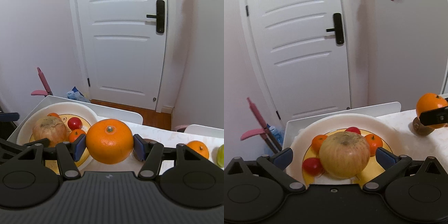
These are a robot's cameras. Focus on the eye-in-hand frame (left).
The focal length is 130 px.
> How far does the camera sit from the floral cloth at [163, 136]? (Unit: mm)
264 millimetres
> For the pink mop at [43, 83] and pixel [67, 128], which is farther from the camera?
The pink mop at [43, 83]
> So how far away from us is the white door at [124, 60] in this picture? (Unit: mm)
1069 millimetres
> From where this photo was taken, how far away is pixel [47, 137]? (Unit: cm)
20.9 centimetres
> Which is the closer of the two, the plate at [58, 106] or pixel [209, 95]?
The plate at [58, 106]
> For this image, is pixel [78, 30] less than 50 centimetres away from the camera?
No
